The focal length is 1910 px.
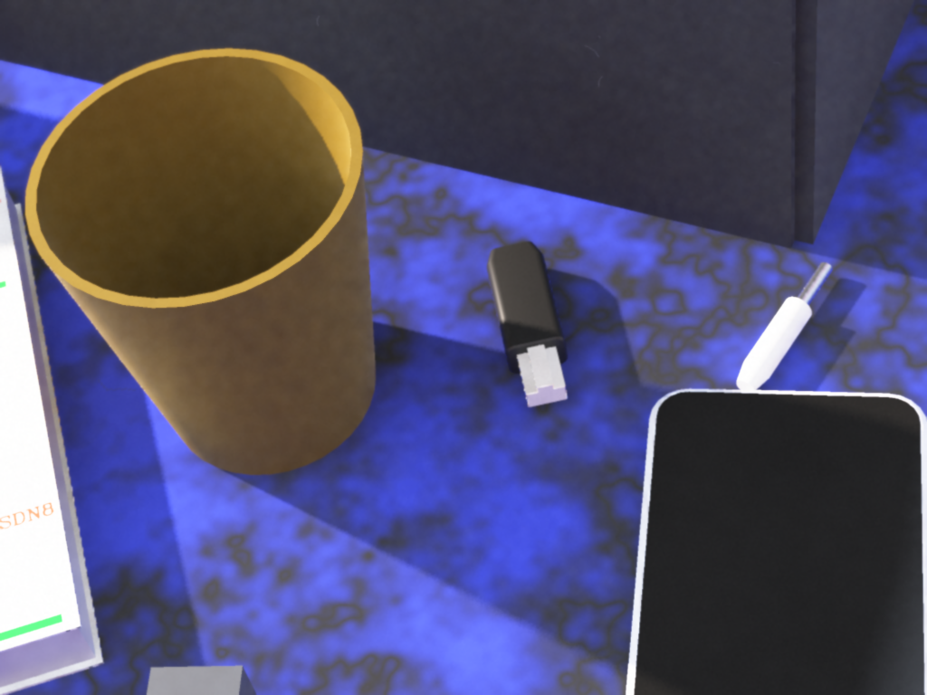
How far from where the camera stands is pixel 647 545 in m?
0.52

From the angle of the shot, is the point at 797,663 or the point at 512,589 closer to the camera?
the point at 797,663

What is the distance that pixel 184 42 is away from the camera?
2.062ft

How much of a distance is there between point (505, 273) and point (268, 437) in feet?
0.30

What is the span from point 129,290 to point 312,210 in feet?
0.19

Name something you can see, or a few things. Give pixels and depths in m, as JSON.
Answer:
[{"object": "cup", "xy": [212, 218], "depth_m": 0.566}]

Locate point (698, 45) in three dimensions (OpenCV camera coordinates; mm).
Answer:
(65, -84, 530)

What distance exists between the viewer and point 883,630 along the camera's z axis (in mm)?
495

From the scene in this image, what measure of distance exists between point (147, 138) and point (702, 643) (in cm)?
20.8

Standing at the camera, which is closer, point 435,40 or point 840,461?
point 840,461

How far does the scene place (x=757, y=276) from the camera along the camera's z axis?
0.58 metres

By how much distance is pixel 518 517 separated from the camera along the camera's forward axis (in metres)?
0.54

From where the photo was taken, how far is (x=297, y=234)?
22.38 inches

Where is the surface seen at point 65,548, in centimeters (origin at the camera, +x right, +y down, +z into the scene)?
(-11.0, 5.6, 52.7)

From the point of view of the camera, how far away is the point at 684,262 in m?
0.59

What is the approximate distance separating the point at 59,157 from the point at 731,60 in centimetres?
18.6

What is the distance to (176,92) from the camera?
533 millimetres

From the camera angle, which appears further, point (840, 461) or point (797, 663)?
point (840, 461)
